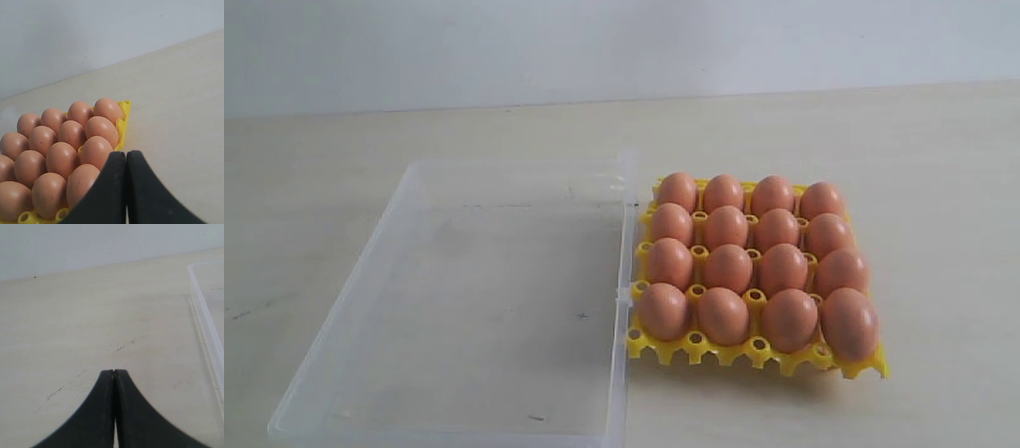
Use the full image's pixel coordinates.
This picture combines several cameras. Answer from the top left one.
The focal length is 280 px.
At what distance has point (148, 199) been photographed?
81 millimetres

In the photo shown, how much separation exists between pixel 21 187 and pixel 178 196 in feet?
0.608

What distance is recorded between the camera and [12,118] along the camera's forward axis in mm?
487

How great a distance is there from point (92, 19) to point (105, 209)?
2.012ft

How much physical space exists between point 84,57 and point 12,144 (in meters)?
0.346

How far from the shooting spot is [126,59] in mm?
698

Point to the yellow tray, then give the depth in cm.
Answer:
[124, 119], 42.0 cm

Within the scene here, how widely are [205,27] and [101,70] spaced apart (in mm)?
273

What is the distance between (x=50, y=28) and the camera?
65.3cm

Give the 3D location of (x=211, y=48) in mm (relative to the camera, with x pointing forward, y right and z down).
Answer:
(597, 218, -139)

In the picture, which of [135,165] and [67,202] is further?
[67,202]

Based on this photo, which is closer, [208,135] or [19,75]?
[208,135]

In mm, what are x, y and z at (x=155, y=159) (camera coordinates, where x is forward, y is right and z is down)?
(387, 60, 65)

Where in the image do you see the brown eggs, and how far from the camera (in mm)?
(62, 158), 351 mm

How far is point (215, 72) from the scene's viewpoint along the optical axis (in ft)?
1.685

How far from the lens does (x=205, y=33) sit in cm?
65.8

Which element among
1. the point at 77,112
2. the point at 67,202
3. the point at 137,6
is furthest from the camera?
the point at 137,6

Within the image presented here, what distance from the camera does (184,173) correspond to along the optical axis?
351 mm

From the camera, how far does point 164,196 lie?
0.271 feet
